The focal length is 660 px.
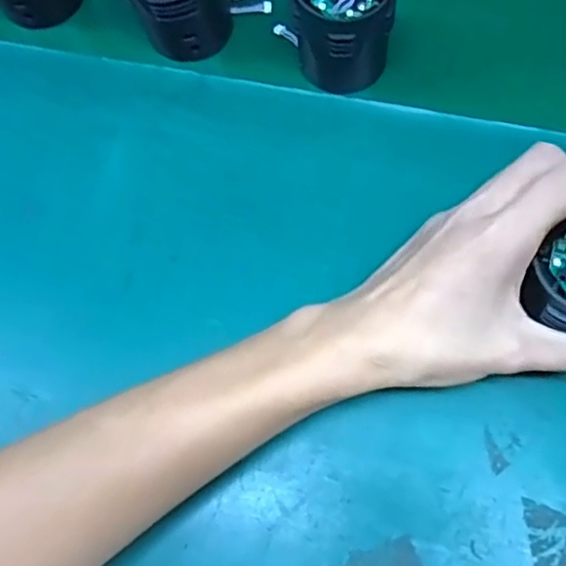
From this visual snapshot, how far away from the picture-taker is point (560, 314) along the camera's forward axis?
0.950 ft

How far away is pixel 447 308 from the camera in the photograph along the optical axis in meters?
0.288

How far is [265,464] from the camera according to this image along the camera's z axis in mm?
334

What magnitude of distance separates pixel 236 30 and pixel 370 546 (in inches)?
12.92

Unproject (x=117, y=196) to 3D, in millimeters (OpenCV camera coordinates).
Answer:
(-96, -51, 399)

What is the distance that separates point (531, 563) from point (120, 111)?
0.337 m

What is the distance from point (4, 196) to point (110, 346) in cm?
11.4

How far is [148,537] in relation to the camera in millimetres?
326

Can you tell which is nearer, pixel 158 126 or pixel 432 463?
pixel 432 463

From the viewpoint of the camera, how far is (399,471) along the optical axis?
1.052ft

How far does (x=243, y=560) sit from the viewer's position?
1.040 feet

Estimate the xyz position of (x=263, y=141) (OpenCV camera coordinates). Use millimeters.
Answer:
(-11, -85, 403)

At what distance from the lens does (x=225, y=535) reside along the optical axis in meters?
0.322

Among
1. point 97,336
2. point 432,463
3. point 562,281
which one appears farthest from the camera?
point 97,336

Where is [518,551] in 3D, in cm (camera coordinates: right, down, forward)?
(11.1, 12.7, 30.4)

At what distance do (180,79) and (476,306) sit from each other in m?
0.232

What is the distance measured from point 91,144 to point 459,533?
0.301m

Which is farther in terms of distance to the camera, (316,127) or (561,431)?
(316,127)

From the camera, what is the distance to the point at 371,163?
400 mm

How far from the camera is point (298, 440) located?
13.24 inches

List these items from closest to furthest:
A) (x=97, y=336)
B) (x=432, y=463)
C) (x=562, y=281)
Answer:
(x=562, y=281) < (x=432, y=463) < (x=97, y=336)

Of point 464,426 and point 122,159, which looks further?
point 122,159
